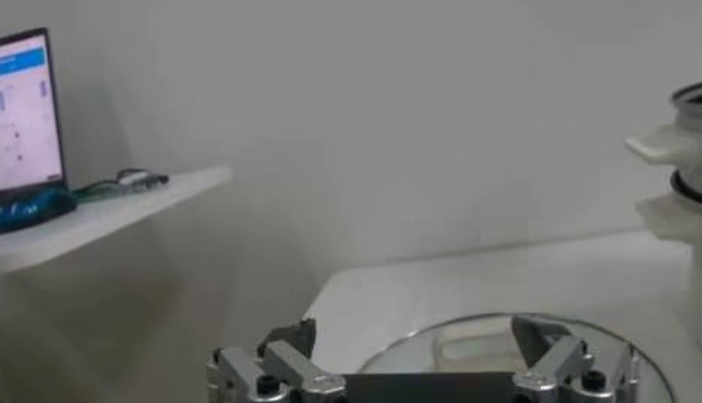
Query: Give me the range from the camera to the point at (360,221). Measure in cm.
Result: About 78.7 cm.
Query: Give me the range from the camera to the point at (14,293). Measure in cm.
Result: About 98.8 cm.
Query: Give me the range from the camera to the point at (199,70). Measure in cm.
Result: About 78.6 cm.
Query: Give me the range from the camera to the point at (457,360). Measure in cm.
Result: About 41.2 cm.
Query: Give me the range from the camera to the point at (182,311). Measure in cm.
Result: About 90.9 cm.
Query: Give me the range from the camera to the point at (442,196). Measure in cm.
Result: About 74.5 cm.
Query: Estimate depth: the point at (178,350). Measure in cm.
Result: About 93.3 cm.
